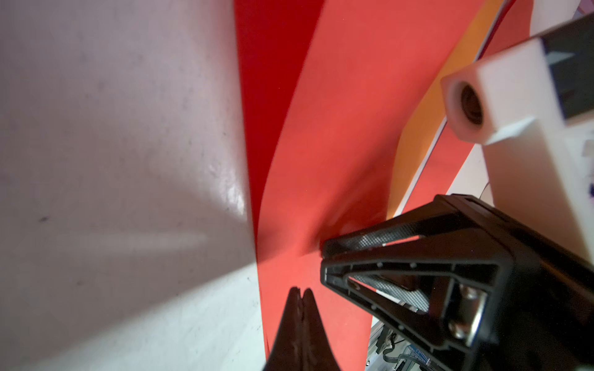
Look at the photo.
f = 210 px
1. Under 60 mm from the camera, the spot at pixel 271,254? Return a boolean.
false
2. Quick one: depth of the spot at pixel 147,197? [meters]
The depth is 0.062 m.
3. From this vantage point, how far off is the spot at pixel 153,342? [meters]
Close to 0.083 m.
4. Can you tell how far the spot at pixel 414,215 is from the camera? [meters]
Estimated at 0.127 m.
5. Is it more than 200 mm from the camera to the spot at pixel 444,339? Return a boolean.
false
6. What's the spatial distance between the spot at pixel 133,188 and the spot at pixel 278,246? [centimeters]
Close to 6.9 cm.
